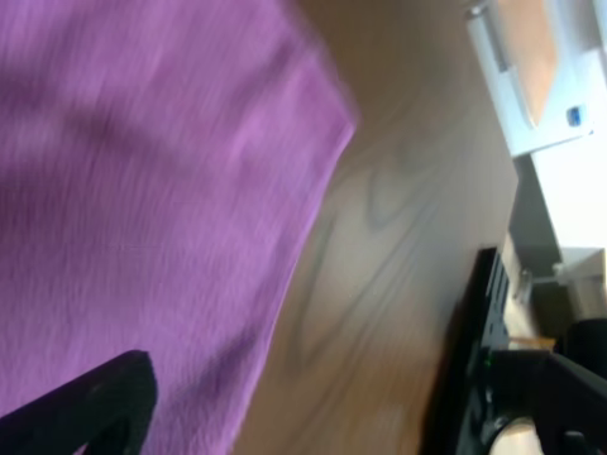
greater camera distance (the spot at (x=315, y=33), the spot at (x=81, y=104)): the spot at (x=315, y=33)
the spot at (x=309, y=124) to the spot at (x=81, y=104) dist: 15 cm
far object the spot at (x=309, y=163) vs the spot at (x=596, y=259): the spot at (x=596, y=259)
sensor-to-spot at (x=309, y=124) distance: 29 cm
